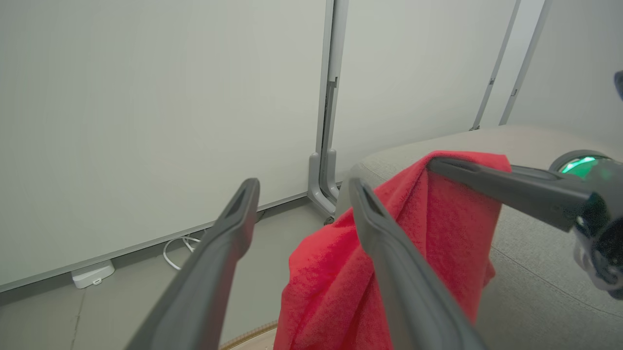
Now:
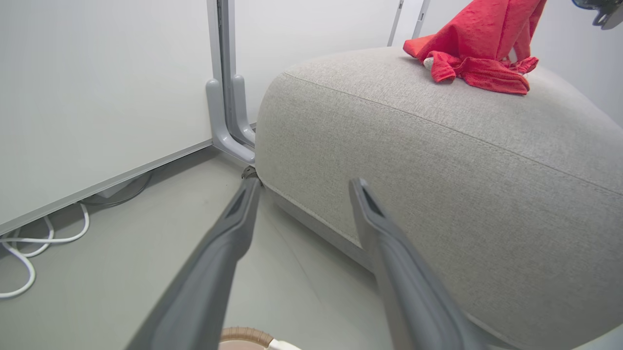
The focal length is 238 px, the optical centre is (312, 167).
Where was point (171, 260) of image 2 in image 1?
[268, 273]
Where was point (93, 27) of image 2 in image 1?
[256, 127]
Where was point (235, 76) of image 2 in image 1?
[330, 149]
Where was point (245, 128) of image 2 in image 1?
[332, 186]
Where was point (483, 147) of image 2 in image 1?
hidden
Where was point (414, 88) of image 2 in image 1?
hidden
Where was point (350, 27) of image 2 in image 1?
[433, 108]
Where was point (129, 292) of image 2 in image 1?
[242, 287]
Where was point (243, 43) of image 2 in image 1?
[339, 128]
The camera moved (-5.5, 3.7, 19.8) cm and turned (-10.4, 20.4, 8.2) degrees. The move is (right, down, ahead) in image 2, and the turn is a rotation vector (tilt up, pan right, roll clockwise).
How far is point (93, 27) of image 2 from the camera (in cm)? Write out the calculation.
Same point in image 1: (256, 127)
Lens distortion: too large to triangulate
Estimated depth ≈ 36.7 cm
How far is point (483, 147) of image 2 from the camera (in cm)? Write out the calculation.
Same point in image 1: hidden, so can't triangulate
Estimated depth ≈ 24.7 cm
